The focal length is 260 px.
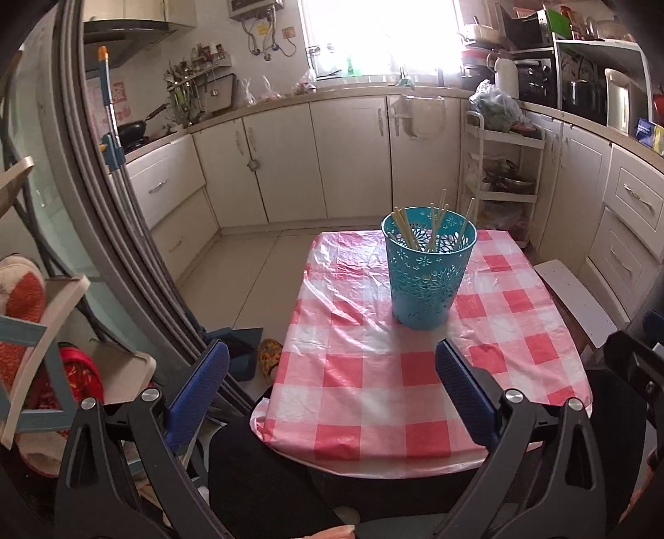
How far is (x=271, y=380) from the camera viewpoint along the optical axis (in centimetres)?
71.3

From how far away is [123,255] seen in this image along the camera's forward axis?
11.92 inches

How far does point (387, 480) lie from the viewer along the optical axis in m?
0.218

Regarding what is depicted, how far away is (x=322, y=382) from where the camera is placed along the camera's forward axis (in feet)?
1.084

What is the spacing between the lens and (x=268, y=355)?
0.769 meters

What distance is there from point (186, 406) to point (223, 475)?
25.6cm

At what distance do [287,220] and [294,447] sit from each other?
53.01 inches

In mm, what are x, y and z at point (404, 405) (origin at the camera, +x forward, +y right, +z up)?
(286, 96, -175)

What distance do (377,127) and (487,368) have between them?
3.692 feet

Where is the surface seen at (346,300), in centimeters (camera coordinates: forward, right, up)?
(45.2, 2.9, -5.5)

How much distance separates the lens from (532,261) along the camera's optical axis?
99.3cm

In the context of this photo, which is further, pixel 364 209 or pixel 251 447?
pixel 364 209

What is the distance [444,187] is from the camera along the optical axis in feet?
3.926

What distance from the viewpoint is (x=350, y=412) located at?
0.948ft

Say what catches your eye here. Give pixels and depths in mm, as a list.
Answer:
- table (374, 415): 281 mm
- blue basket (430, 274): 299 mm

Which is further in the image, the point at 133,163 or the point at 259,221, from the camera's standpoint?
the point at 259,221

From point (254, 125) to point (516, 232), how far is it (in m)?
1.457
